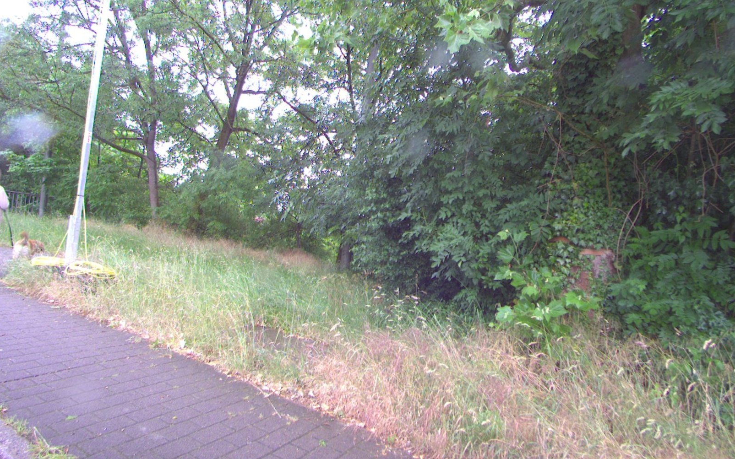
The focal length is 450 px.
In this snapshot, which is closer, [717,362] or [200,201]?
[717,362]

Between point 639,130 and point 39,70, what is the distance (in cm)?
1360

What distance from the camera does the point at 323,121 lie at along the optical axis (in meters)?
5.21

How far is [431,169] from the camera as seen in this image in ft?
17.5

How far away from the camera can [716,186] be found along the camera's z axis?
386 centimetres

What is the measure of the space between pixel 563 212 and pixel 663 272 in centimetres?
95

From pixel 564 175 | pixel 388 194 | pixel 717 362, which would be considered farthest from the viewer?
pixel 388 194

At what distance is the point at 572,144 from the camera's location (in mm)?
4327

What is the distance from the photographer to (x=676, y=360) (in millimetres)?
3477

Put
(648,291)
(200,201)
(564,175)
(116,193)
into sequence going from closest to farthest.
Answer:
(648,291)
(564,175)
(200,201)
(116,193)

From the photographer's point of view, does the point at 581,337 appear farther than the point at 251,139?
No

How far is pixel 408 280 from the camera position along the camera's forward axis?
20.7 feet

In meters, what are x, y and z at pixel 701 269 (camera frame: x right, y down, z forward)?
(2.54, 0.29, 3.44)

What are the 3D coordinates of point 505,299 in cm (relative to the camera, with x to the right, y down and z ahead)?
(146, 71, 477)

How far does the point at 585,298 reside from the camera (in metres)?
3.63

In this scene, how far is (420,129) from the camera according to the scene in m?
4.33

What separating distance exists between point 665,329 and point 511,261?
4.30 ft

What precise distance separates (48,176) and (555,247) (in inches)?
733

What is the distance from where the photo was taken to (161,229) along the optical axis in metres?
15.0

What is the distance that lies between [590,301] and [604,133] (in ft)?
4.54

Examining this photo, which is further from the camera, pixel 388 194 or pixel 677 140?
pixel 388 194

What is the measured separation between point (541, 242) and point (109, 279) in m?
4.90

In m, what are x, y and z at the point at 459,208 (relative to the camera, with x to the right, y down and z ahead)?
(0.94, -0.20, 4.60)
